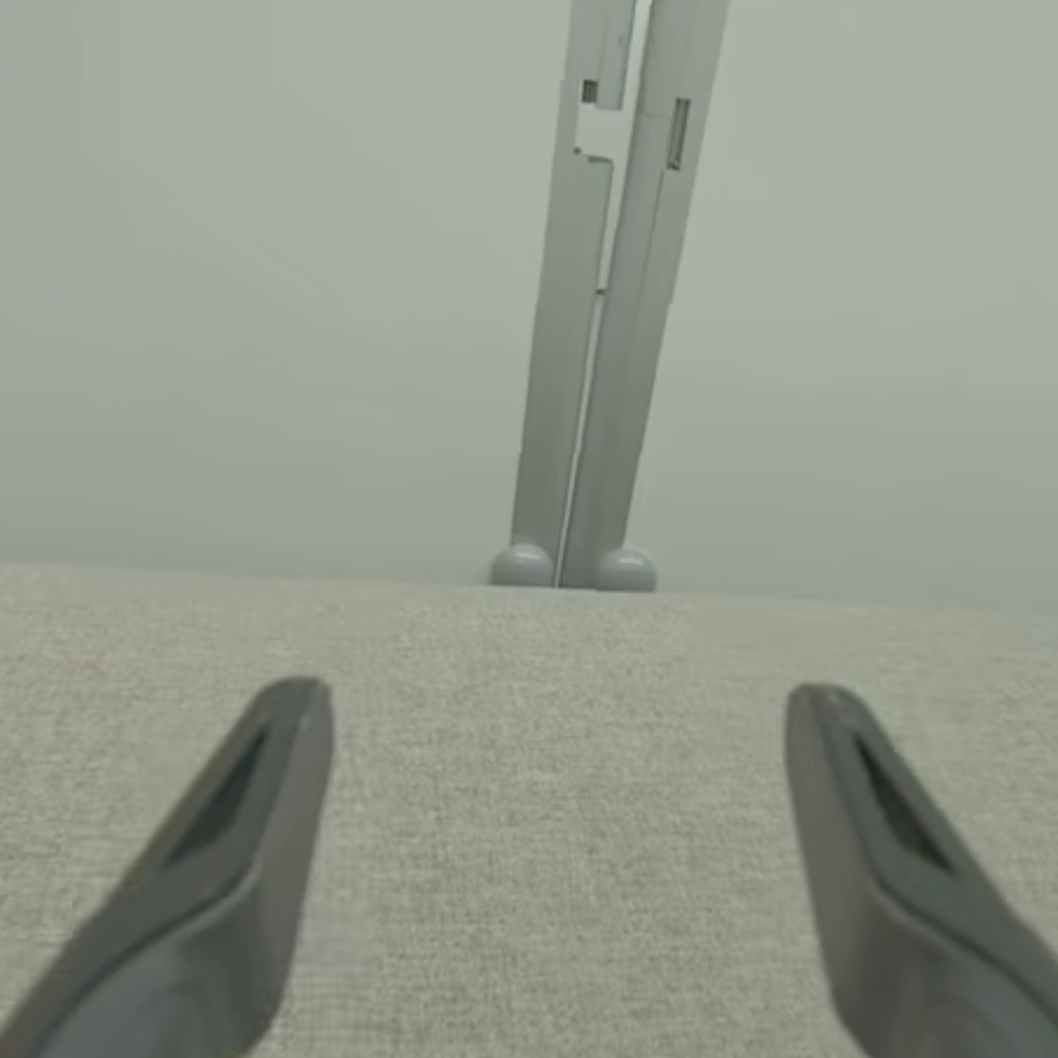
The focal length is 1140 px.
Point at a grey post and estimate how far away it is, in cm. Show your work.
Position in the image: (643, 220)
Edge pixels: (546, 209), (685, 228)
Span in pixels = √((685 - 546)² + (228 - 209)²) = 140 px
True span ≈ 7.6 cm
Distance from the camera = focal length · true span / span in pixels = 1140 · 7.6 / 140 = 61.9 cm
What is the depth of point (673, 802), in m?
0.283
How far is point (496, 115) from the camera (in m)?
0.580
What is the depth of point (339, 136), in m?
0.578
